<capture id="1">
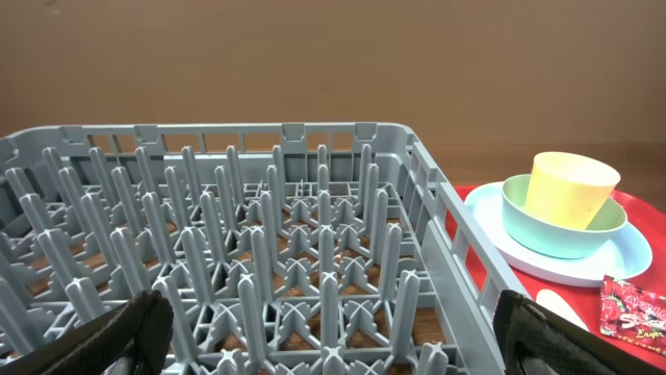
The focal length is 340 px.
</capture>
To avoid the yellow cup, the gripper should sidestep left.
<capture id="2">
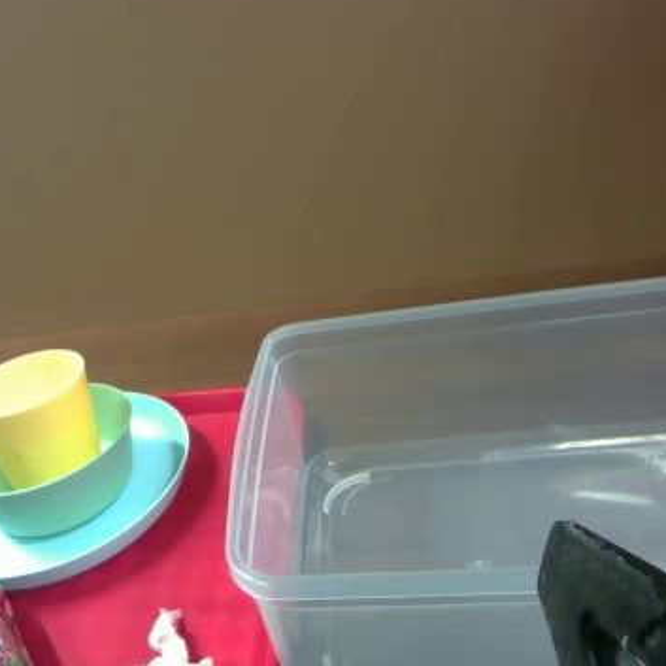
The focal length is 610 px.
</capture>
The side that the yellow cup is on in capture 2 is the left.
